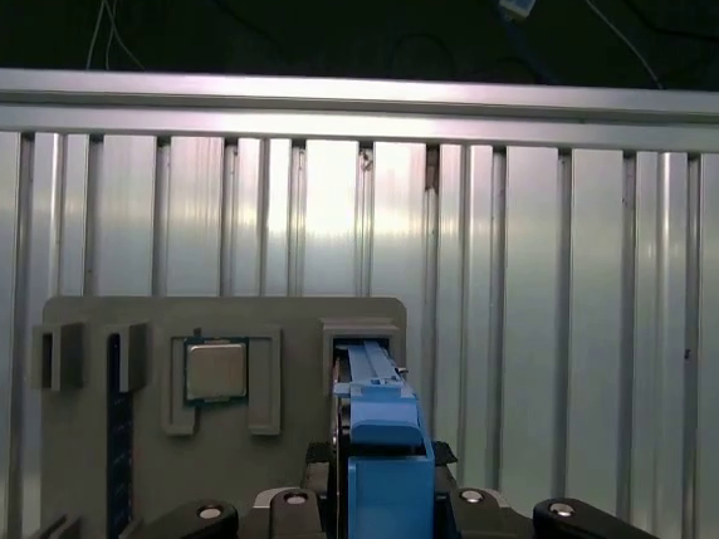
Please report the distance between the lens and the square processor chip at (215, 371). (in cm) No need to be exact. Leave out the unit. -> 27
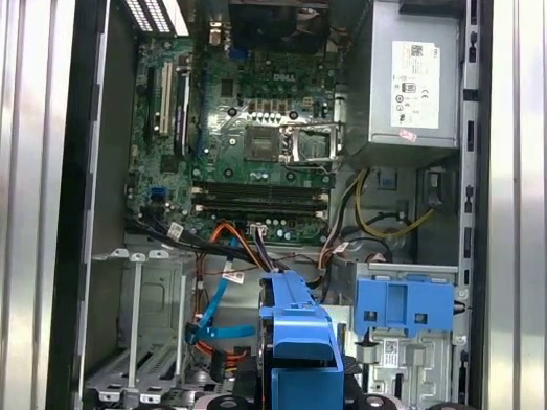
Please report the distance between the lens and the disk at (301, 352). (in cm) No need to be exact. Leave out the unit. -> 12
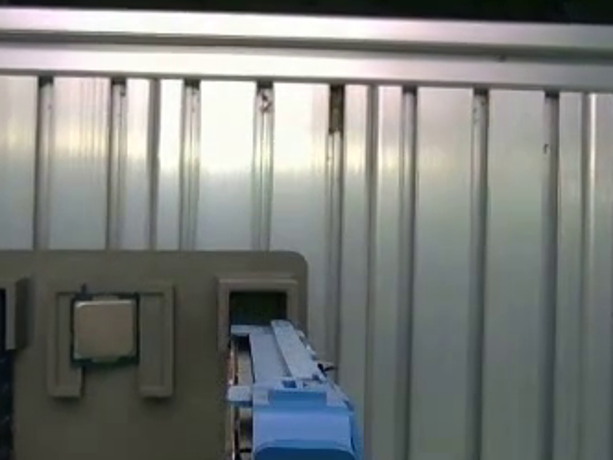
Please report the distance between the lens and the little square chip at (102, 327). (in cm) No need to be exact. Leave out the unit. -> 37
